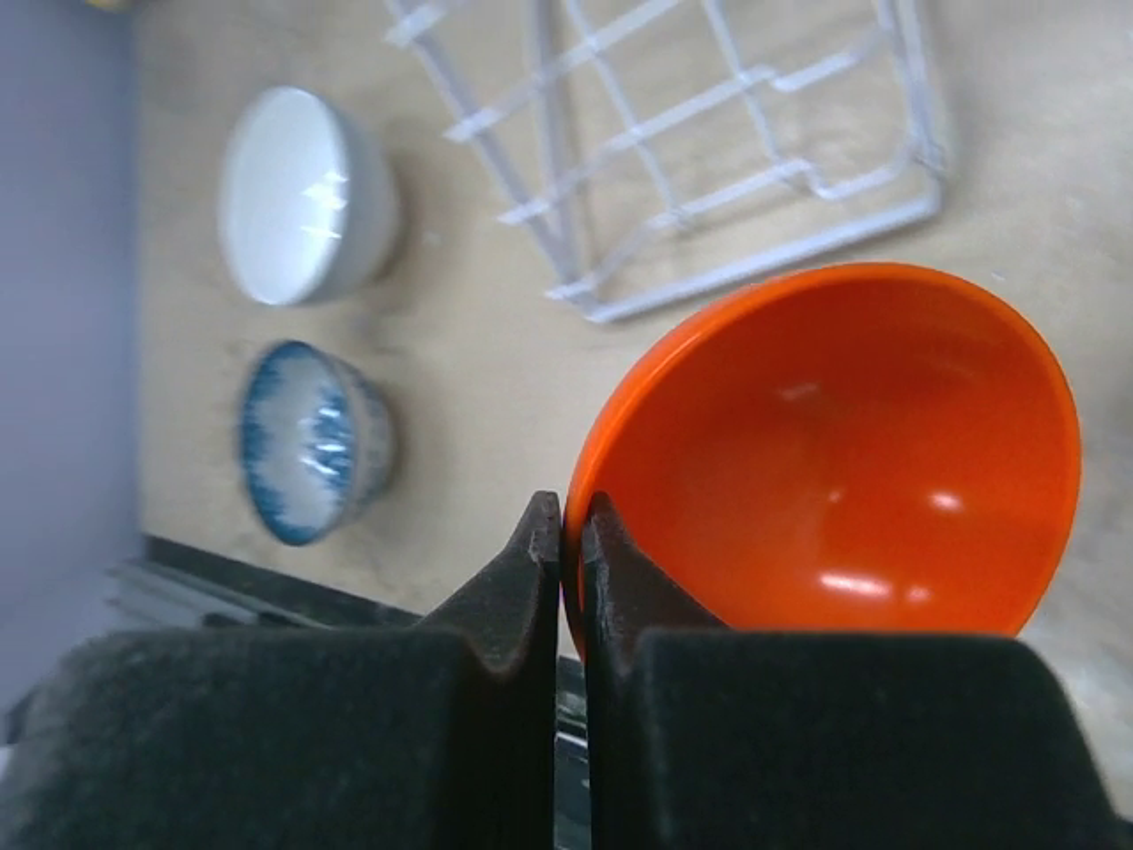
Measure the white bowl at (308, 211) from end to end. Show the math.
Actual span ~ 11.5 cm
Endpoints: (296, 89), (317, 300)
Apparent span = sqrt((317 - 296)**2 + (300 - 89)**2) = 212 px
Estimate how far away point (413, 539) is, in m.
0.425
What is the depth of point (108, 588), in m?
0.671
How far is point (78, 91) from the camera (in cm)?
63.3
